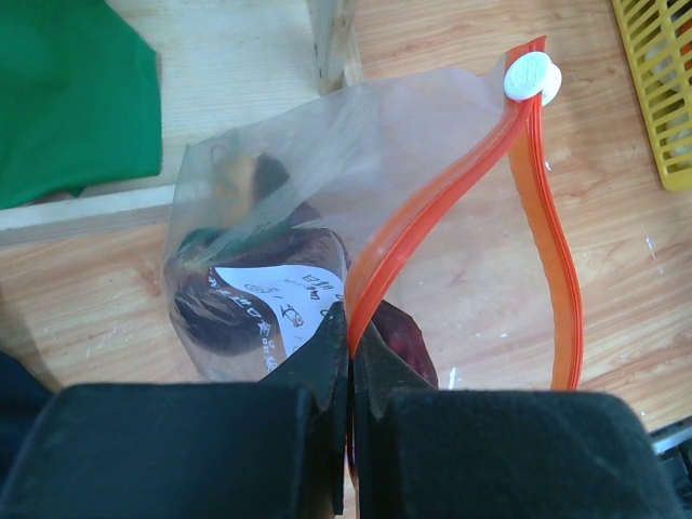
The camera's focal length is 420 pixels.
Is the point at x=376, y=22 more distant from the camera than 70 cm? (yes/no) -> No
